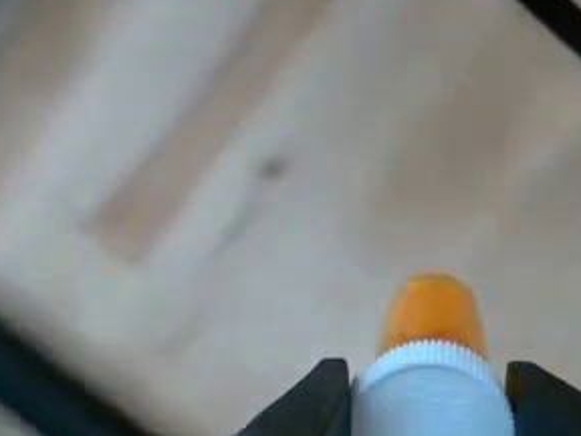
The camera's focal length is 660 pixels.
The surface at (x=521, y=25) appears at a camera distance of 8.0 inches.
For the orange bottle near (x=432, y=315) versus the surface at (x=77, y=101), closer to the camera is the orange bottle near (x=432, y=315).
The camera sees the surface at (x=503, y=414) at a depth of 3.5 inches.
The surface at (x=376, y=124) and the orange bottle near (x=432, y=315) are 4.5 inches apart.
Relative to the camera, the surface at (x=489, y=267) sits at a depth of 8.5 inches.
